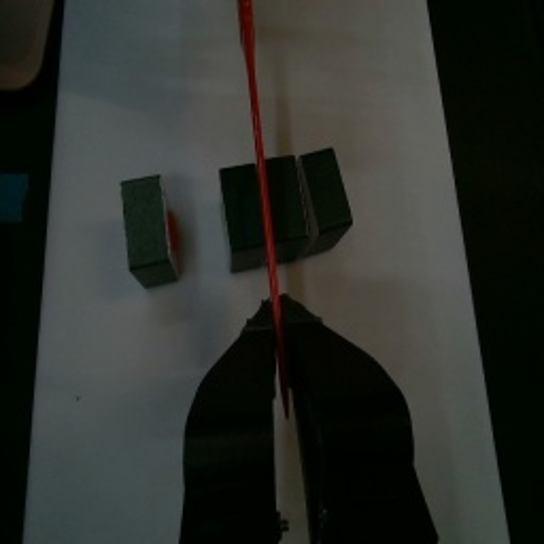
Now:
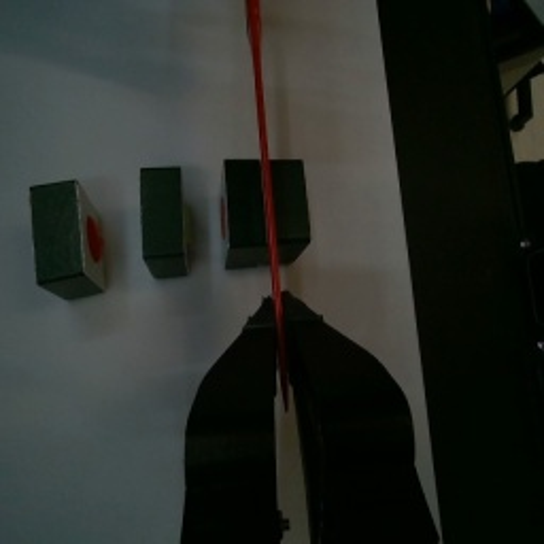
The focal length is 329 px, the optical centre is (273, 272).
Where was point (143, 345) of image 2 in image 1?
[214, 331]
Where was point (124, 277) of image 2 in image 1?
[195, 268]
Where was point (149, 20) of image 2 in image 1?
[211, 29]
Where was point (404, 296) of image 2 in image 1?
[462, 285]
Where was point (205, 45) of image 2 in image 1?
[263, 50]
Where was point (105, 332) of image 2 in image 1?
[179, 319]
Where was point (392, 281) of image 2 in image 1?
[449, 271]
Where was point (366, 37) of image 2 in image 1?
[416, 35]
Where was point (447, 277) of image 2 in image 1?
[504, 266]
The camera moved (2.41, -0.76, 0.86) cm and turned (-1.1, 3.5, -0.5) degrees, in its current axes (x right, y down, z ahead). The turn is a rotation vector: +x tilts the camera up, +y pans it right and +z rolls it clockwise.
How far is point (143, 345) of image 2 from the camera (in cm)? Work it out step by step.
Match in image 1: (214, 331)
Lens distortion: small, but non-square pixels can throw off triangulation
Depth by eye ≈ 16.8 cm
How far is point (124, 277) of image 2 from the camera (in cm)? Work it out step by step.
Match in image 1: (195, 268)
Lens distortion: small
With the camera's turn undone = (195, 268) rotated by (1.1, -3.5, 0.5) degrees = (173, 261)
Parallax in x = 173 - 124 = 49 px
Pixels from centre = 173 - 273 = -100 px
Depth = (focal length · move right - pixels from centre · move ahead) / parallax = (329 · 2.41 - (-100) · 0.86) / 49 = (792.89 - (-86)) / 49 = 878.89 / 49 = 17.9 cm
